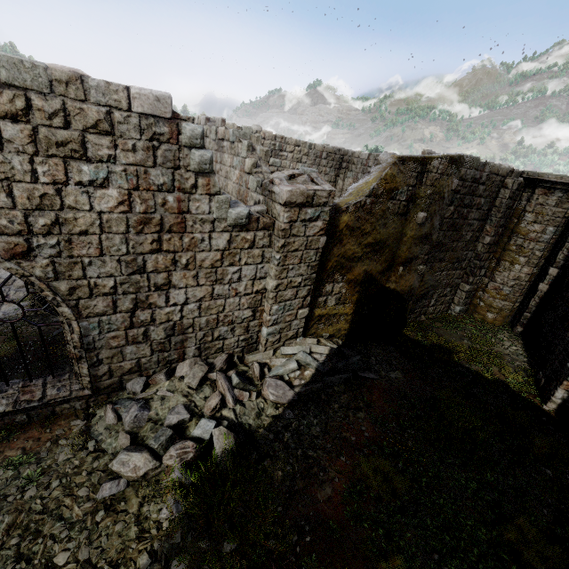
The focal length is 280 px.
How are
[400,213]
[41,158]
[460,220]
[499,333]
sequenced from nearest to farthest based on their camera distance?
[41,158]
[400,213]
[460,220]
[499,333]

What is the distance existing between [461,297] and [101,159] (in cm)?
1364

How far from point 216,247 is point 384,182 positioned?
4.80 metres

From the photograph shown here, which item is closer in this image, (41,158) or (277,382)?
(41,158)

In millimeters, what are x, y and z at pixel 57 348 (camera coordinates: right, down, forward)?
(-6550, 1833, 8203)

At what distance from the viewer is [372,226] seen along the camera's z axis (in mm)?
8133

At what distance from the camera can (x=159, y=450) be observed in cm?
528

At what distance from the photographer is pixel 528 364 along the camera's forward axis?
9.83 m

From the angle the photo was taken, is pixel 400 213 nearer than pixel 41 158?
No

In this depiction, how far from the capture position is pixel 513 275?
11.5 meters

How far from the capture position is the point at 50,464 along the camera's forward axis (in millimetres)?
5234

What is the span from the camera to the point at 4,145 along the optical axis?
407 centimetres

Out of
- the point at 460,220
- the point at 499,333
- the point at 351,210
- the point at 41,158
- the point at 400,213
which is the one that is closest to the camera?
the point at 41,158

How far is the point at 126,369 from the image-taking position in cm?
650

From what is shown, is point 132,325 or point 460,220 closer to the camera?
point 132,325

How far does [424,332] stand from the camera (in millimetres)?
11180

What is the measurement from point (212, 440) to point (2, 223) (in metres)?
5.17

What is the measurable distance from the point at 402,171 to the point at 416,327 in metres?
6.41

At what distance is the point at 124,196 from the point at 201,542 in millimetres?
5661

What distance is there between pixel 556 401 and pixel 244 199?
34.3ft

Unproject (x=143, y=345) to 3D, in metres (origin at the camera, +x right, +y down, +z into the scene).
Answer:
(-3.18, 1.37, 6.42)

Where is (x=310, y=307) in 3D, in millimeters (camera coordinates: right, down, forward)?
(778, 672, 8438)

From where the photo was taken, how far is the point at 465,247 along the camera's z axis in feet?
37.4
